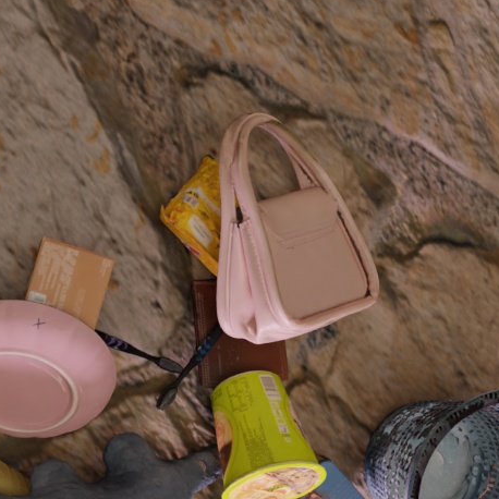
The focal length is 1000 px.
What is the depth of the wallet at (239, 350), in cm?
111.6
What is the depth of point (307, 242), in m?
0.99
